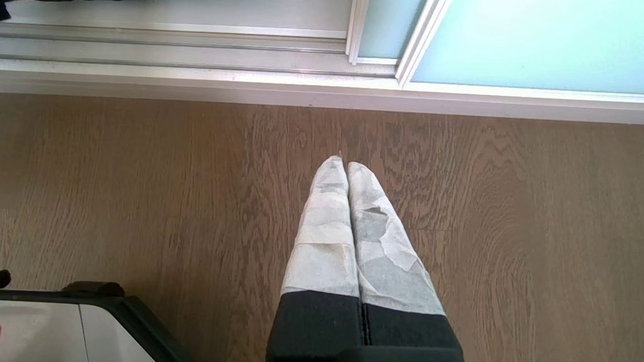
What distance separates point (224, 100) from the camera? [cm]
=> 67.1
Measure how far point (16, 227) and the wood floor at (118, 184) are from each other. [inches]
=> 7.4
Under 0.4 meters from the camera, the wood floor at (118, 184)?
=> no
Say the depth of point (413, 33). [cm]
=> 54.0
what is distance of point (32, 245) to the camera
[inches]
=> 23.9
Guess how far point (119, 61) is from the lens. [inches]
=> 24.2
